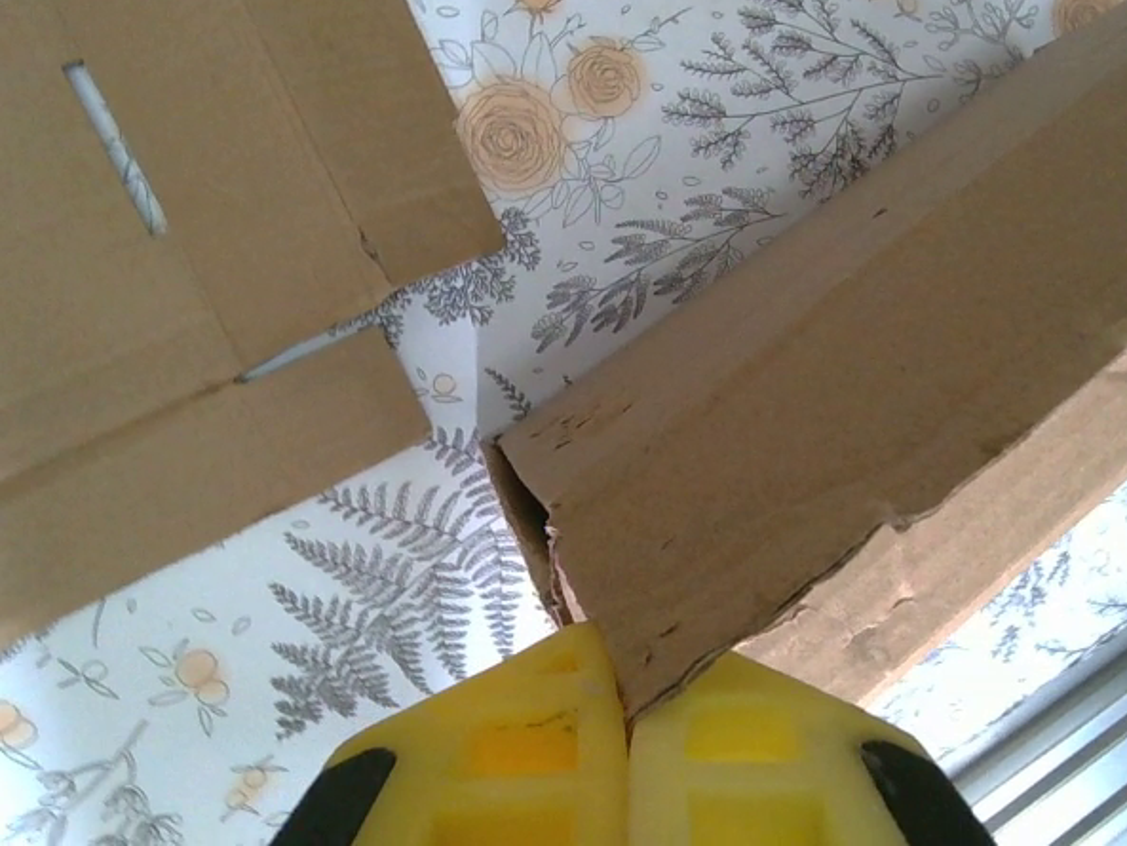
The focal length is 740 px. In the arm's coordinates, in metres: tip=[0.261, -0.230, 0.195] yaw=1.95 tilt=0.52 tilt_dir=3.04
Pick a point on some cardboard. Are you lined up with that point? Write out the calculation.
Cardboard: pixel (259, 65)
Where the gripper would land: (500, 490)
Error right in the image ≈ -0.074 m
Error up in the image ≈ 0.136 m
Image right, in the arm's axes = (cos(yaw), sin(yaw)) = (cos(1.95), sin(1.95)) = (-0.370, 0.929)
Image up, in the arm's axes = (-sin(yaw), cos(yaw)) = (-0.929, -0.370)
Move = error right × image right + error up × image up = -0.074 × (-0.370, 0.929) + 0.136 × (-0.929, -0.370) = (-0.099, -0.119) m
Goal = tip + move = (0.261, -0.230) + (-0.099, -0.119) = (0.162, -0.349) m
Length of the move = √((-0.099)² + (-0.119)²) = 0.155 m
Lined up (within 0.02 m)? 0.155 ≥ 0.02, so no
